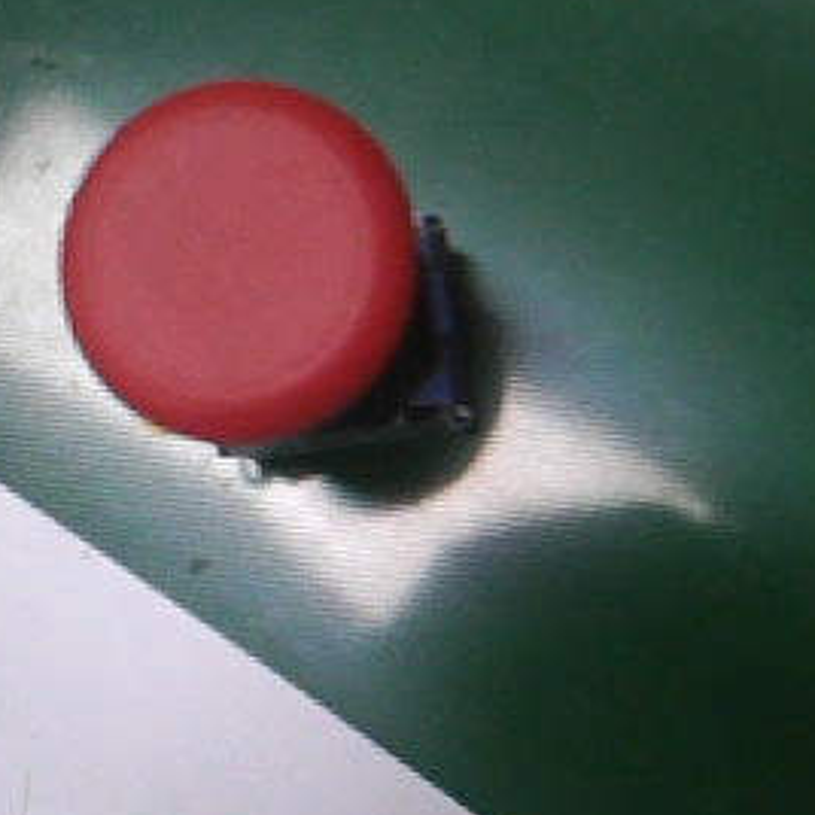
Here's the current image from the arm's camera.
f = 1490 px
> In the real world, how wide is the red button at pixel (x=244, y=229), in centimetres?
around 3.5 cm
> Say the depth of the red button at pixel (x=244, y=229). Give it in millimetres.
around 147 mm
